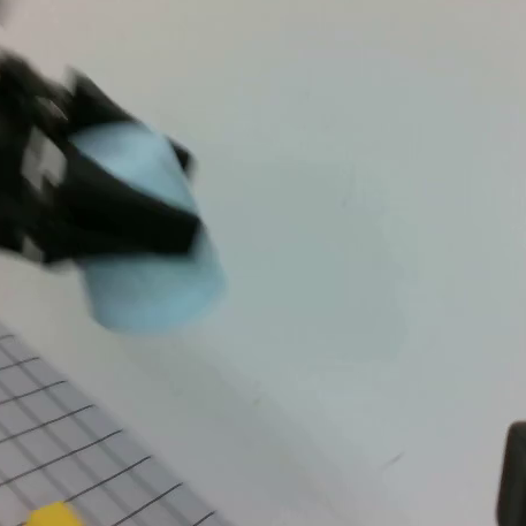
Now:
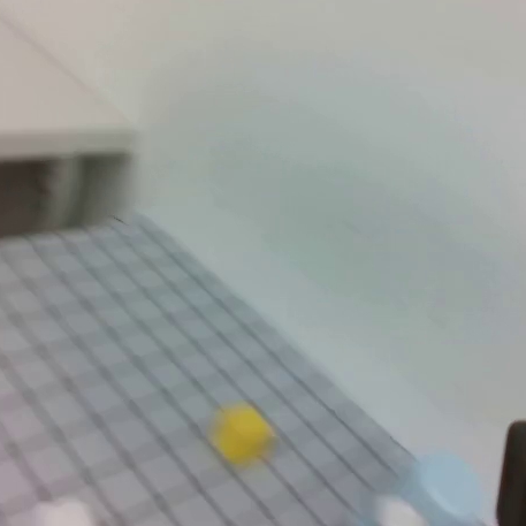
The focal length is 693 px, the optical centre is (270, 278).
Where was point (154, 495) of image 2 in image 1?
out of view
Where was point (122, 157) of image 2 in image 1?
out of view
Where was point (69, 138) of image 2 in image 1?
out of view
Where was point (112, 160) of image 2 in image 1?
out of view
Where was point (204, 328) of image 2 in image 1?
[27, 423]
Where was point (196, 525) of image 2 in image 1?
out of view
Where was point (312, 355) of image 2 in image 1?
[144, 441]
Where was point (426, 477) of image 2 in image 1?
out of view
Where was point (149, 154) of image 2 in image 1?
out of view
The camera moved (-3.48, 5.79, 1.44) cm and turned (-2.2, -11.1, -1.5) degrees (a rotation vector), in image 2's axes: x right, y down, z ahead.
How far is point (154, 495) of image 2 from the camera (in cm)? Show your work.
Same point in image 1: out of view, so can't triangulate
Depth by eye ≈ 52.0 cm
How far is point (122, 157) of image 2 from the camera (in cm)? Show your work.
Same point in image 1: out of view, so can't triangulate
Depth by eye ≈ 89.6 cm
